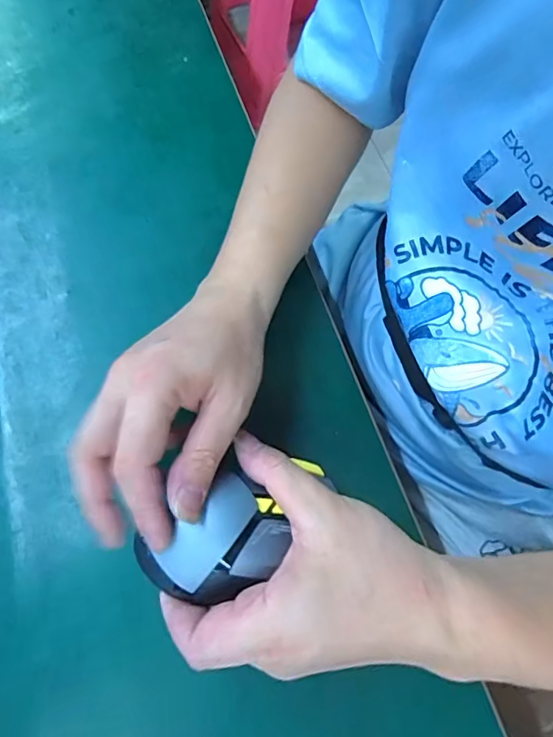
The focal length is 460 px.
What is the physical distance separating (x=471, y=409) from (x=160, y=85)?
0.409 meters

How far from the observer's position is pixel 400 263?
0.322 m

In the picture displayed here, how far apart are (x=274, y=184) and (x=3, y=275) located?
22.4cm

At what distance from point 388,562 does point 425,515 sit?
241mm

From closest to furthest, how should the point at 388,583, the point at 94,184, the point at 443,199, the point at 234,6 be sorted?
the point at 388,583, the point at 443,199, the point at 94,184, the point at 234,6

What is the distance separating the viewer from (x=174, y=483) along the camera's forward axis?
9.90 inches

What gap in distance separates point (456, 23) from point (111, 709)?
416mm

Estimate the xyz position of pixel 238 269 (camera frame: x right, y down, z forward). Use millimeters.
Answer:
(-26, -70, 303)

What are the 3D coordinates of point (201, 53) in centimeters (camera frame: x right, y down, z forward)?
(-8.1, -34.0, 43.5)

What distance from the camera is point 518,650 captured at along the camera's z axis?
24.7cm

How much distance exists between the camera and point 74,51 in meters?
0.417

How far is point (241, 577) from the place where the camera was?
0.866 ft

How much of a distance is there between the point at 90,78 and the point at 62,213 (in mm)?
159

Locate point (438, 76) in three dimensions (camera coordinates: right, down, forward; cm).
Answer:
(8.9, -16.0, 22.6)

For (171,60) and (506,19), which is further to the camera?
(171,60)

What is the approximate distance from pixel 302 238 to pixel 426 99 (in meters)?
0.125

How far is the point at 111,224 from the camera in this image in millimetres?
377

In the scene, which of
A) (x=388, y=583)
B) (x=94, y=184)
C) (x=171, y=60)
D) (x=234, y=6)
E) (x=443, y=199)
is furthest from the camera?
(x=234, y=6)

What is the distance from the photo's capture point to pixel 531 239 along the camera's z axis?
0.236m

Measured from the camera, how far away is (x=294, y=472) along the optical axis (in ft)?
0.884

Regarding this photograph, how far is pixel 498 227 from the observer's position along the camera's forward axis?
0.251 meters

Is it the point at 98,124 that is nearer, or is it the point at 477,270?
the point at 477,270

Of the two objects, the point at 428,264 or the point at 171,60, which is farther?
the point at 171,60
